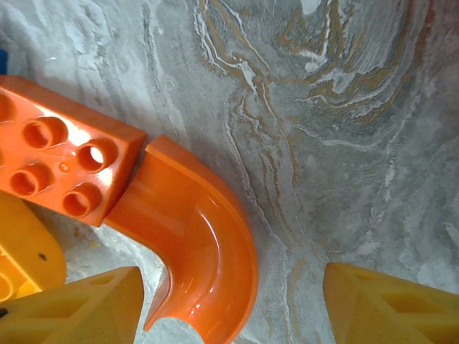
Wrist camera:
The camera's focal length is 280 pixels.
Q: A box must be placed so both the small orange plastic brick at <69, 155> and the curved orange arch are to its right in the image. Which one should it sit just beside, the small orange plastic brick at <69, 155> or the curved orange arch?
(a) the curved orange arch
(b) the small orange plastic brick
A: b
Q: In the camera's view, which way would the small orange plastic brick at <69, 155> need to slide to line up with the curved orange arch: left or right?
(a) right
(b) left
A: a
